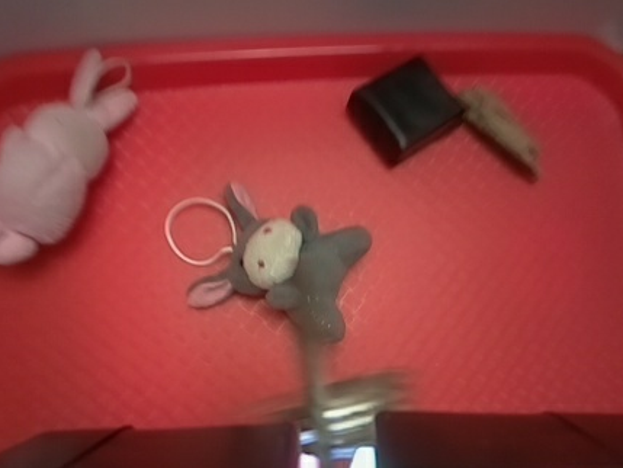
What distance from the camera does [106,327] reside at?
23.5 centimetres

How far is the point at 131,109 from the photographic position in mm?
254

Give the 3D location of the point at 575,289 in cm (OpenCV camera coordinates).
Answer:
(15.5, 3.2, 27.3)

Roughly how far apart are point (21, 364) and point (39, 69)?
148 millimetres

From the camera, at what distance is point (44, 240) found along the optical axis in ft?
0.707

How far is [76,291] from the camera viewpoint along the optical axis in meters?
0.237

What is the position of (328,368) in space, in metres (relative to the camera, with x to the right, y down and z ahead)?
(0.009, 0.070, 0.245)

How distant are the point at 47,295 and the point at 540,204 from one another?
0.275 meters

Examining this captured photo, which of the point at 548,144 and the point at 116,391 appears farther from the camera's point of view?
the point at 548,144

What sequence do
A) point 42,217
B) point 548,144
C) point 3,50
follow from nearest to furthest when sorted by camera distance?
1. point 42,217
2. point 3,50
3. point 548,144

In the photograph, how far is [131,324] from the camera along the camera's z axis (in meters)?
0.237

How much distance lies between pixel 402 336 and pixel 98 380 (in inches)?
6.22

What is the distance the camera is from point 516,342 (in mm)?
262

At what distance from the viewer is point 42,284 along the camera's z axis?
0.236 m

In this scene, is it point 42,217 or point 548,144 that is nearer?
point 42,217

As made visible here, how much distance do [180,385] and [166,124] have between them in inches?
5.38

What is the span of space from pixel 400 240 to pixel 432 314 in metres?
0.044

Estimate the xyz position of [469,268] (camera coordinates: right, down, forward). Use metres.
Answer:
(0.089, 0.019, 0.266)

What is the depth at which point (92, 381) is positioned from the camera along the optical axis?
0.229 meters

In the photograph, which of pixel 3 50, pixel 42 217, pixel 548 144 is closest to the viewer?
pixel 42 217

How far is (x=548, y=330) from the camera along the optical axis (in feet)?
0.871

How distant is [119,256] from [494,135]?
0.214 m
